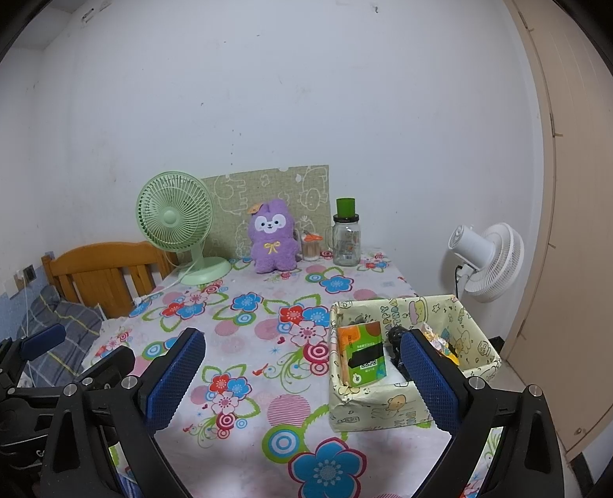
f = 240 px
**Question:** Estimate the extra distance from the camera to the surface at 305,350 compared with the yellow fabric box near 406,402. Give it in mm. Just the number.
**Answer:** 194

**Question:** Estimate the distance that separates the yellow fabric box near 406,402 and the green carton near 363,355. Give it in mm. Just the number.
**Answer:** 79

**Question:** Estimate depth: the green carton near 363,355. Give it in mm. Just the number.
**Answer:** 253

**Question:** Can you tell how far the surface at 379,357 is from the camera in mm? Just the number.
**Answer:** 258

